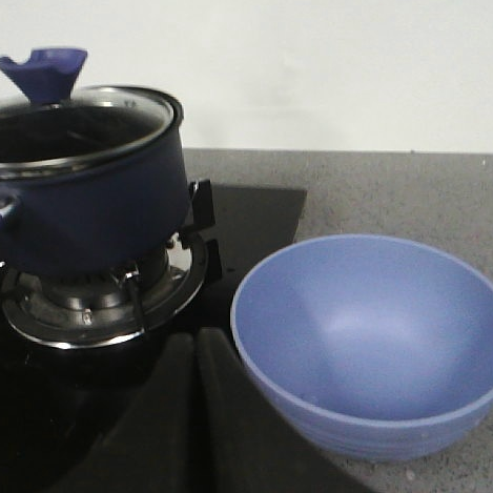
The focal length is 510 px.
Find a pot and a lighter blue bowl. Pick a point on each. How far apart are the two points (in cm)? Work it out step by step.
Pot: pixel (75, 178), depth: about 31.3 cm
Lighter blue bowl: pixel (381, 343), depth: about 34.9 cm
Offset in the image plane: about 22.5 cm
Depth offset = 34.9 - 31.3 = 3.6 cm
Distance = sqrt(offset in the image plane^2 + depth offset^2) = sqrt(22.5^2 + 3.6^2) = 22.8 cm
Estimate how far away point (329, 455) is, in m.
0.295
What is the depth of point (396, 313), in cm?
35.1
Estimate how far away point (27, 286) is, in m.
0.442
